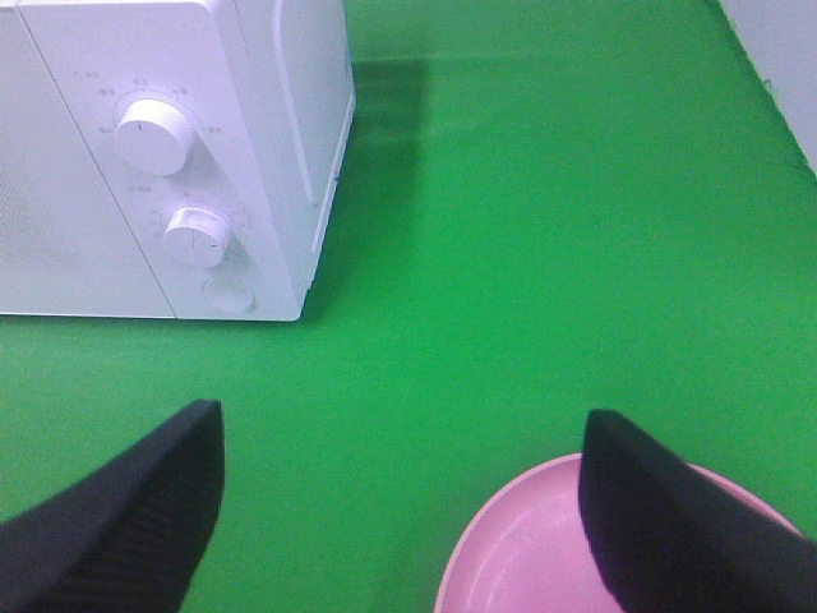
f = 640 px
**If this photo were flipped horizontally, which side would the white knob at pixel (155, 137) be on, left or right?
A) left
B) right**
B

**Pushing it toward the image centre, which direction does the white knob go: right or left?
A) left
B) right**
B

